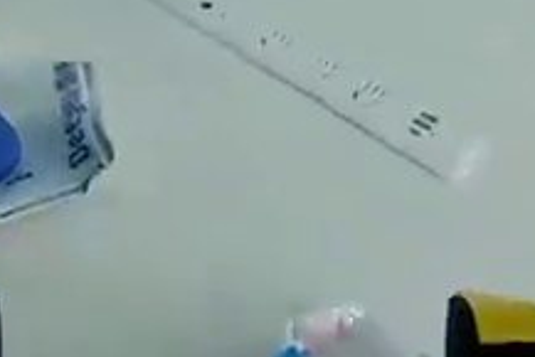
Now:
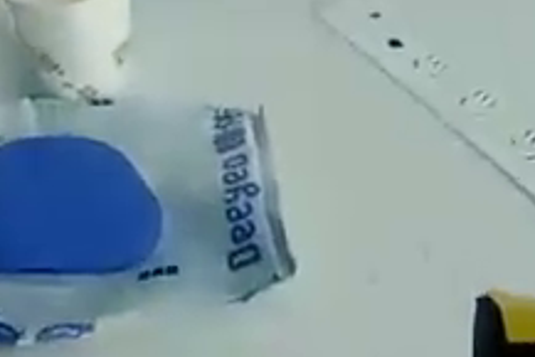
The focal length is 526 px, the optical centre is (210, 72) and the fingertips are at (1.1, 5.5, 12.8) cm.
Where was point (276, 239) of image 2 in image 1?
[100, 139]
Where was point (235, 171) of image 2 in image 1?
[70, 100]
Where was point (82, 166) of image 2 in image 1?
out of view
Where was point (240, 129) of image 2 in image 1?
[74, 72]
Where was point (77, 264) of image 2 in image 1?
out of view
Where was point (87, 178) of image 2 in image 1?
out of view
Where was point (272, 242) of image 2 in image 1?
[97, 142]
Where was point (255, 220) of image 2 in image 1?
[84, 129]
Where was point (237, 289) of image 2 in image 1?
[77, 179]
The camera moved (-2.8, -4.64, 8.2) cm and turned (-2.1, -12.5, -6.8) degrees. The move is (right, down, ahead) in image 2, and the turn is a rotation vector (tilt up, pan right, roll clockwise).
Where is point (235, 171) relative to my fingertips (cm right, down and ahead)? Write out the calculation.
Match in image 1: (70, 100)
Lens distortion: small
Without the rotation = (70, 100) rotated by (2.1, 12.5, 6.8) degrees = (187, 71)
Disparity in y = 71 - 171 = -100 px
Pixels from centre = 71 - 72 = -1 px
Depth = (focal length × move down - pixels from centre × move ahead) / disparity = (526 × (-4.64) - (-1) × 8.2) / (-100) = (-2440.64 - (-8.2)) / (-100) = -2432.44 / (-100) = 24.3 cm
Right of the camera = (x - centre x) × depth / focal length = (235 - 210) × 24.3 / 526 = 1.2 cm
Down from the camera = (y - centre y) × depth / focal length = (171 - 72) × 24.3 / 526 = 4.6 cm
From the fingertips = (right, down, depth) - fingertips = (1.2, 4.6, 24.3) - (1.1, 5.5, 12.8) = (0.1, -0.9, 11.5) cm
If I closed now, would that point be between the fingertips? no
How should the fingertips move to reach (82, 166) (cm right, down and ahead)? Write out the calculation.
Match in image 1: out of view, so can't triangulate
Depth by eye ≈ 24.8 cm
Right of the camera ≈ -6.2 cm
Down from the camera ≈ 4.6 cm
From the fingertips = (right, down, depth) - fingertips = (-6.2, 4.6, 24.8) - (1.1, 5.5, 12.8) = (-7.3, -0.9, 12.0) cm
If I closed now, would that point be between the fingertips? no
